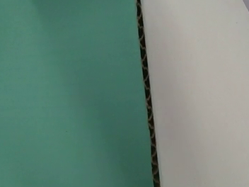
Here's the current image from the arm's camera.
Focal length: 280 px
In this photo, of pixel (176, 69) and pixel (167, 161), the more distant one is pixel (176, 69).
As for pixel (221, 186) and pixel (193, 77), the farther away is pixel (193, 77).
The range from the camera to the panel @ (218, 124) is 306 millimeters.
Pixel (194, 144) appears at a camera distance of 278 millimeters.
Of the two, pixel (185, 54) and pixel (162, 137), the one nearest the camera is pixel (162, 137).
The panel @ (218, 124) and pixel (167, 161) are 90 millimeters apart.
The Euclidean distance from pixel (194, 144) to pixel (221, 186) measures 54 millimeters.
